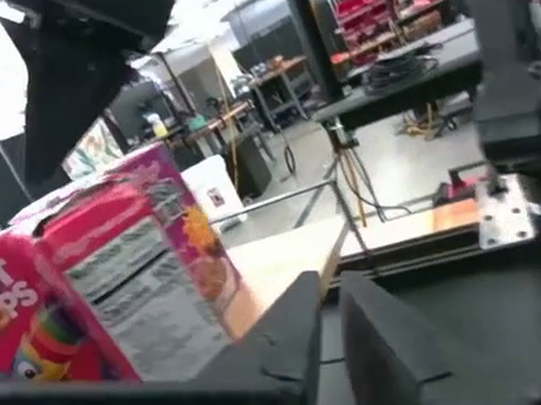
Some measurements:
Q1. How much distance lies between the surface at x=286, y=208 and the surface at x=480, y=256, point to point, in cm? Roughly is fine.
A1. It comes to 319 cm.

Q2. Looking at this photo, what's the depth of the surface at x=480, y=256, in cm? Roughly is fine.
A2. Somewhere near 46 cm.

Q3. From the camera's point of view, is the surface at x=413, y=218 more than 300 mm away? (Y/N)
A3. Y.

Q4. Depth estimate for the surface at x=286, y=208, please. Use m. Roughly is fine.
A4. Looks like 3.65 m.

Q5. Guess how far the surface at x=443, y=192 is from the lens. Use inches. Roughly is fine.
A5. Roughly 68 in.

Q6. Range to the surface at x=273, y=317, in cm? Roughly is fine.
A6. About 8 cm.

